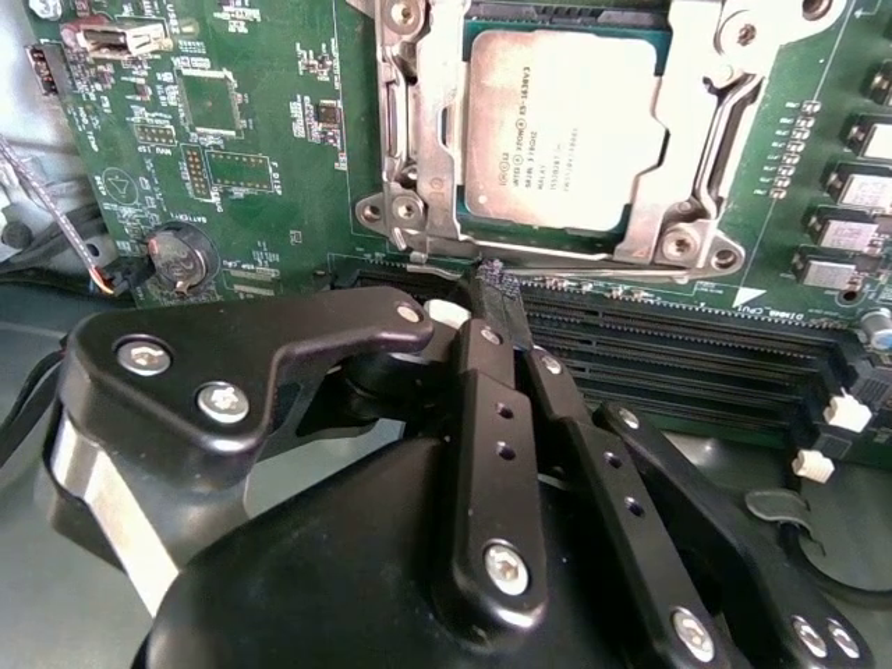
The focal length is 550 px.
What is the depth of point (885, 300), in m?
0.14
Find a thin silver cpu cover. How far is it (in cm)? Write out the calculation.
Position in the image: (565, 133)
Opposite edges: (467, 125), (664, 135)
Size in pixels = √((664 − 467)² + (135 − 125)²) = 197 px
Real size ≈ 4.4 cm
Depth = focal length × real size ÷ size in pixels = 550 × 4.4 ÷ 197 = 12.3 cm
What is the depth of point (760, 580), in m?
0.09
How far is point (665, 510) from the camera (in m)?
0.10
